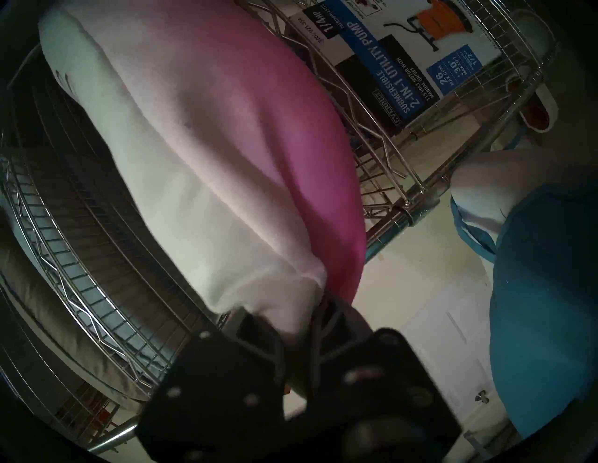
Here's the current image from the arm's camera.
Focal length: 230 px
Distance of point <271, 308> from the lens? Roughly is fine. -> Approx. 9 cm
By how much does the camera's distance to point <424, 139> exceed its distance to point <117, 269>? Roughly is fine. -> Approx. 43 cm
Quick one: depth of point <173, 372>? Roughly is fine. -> Approx. 6 cm
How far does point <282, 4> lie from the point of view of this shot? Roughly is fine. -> Approx. 27 cm
